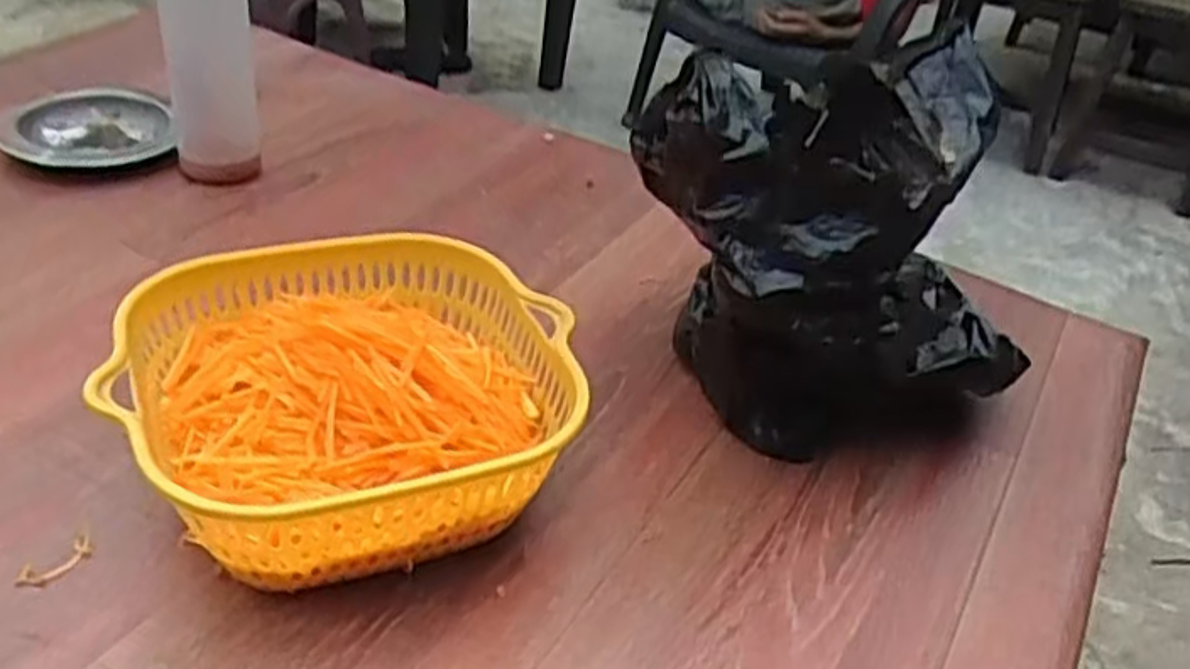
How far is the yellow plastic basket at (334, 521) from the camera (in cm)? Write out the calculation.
Edges: (82, 401), (590, 401)
True span ≈ 21.0 cm
Span in the image = 590 - 82 = 508 px
Focal length ≈ 1050 px
Depth = focal length × true span / span in the image = 1050 × 21.0 / 508 = 43.4 cm
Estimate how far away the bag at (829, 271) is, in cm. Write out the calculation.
Edges: (732, 60), (779, 459)
True span ≈ 18.8 cm
Span in the image = √((779 - 732)² + (459 - 60)²) = 402 px
Depth = focal length × true span / span in the image = 1050 × 18.8 / 402 = 49.1 cm
